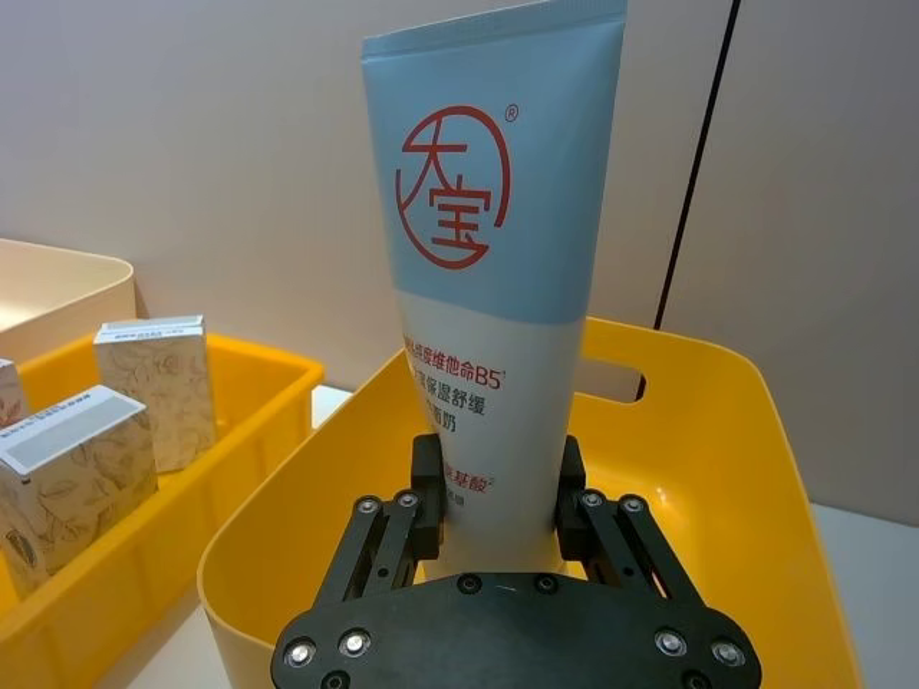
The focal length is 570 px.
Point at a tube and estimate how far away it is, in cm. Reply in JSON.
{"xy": [490, 106], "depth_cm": 11.5}
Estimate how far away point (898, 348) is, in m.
0.357
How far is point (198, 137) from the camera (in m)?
0.448
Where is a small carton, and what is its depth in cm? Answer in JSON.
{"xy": [151, 359], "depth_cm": 34.6}
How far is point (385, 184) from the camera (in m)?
0.133
